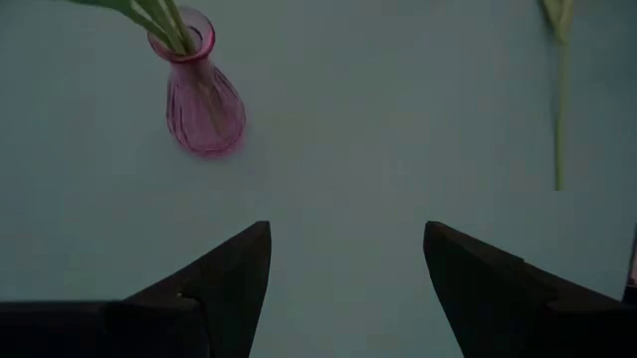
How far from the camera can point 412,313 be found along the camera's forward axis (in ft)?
1.063

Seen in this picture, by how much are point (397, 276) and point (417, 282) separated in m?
0.023

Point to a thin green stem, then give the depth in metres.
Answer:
(561, 111), 0.404 metres

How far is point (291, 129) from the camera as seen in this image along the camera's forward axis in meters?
0.330

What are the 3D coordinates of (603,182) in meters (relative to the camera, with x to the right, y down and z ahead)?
(0.353, 0.001, 0.398)

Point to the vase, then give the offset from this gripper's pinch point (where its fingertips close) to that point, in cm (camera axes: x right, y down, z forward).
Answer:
(200, 99), offset (-9.3, -7.6, 11.2)

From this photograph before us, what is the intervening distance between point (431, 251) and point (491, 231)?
0.303 meters

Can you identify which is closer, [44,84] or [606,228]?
[44,84]

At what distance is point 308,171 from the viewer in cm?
32.7

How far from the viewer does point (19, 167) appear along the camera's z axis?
0.276 meters

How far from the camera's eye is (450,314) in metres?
0.090

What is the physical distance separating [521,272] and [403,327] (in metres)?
0.283

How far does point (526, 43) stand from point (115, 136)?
490mm

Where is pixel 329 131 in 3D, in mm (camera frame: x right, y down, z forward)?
(10, -53, 339)

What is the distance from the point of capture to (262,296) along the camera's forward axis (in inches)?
3.83

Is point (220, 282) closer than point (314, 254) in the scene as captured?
Yes

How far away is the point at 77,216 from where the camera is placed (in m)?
0.278

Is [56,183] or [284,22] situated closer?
[56,183]

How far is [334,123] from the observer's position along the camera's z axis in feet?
1.120
